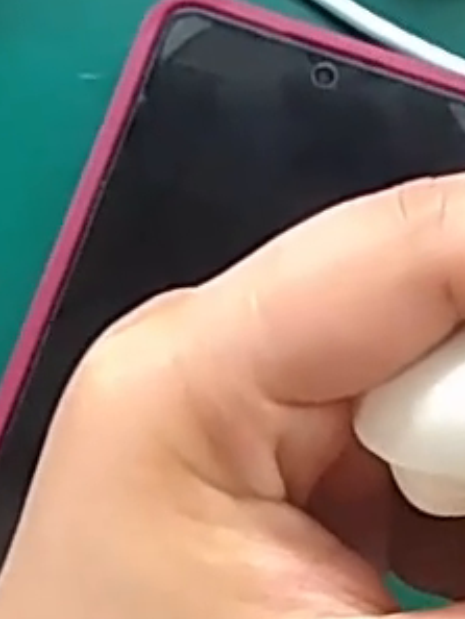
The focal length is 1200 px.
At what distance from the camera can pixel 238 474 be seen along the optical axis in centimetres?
14.3

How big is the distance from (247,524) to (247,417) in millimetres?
14

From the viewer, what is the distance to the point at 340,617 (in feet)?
0.483

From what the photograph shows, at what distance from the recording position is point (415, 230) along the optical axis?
134 millimetres

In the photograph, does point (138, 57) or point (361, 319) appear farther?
point (138, 57)

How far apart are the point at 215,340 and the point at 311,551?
0.030 m

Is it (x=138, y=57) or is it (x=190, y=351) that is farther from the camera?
(x=138, y=57)

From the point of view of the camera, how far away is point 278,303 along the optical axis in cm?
13.8

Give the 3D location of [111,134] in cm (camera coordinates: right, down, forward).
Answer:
(-2.5, -3.7, 24.8)

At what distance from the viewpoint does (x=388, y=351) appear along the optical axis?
136 millimetres

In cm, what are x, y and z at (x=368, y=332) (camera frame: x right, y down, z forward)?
(1.5, 0.3, 13.5)

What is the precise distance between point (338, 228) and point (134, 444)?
35 millimetres

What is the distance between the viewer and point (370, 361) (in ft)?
0.448

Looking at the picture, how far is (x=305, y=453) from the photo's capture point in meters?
0.147

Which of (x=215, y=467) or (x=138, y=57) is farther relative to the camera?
(x=138, y=57)

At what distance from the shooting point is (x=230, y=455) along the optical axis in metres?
0.142

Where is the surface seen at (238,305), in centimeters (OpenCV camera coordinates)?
(0.1, 0.0, 14.1)

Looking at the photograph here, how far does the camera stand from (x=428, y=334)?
0.446 ft

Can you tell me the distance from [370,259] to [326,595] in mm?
43

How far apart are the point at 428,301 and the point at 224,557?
1.55 inches
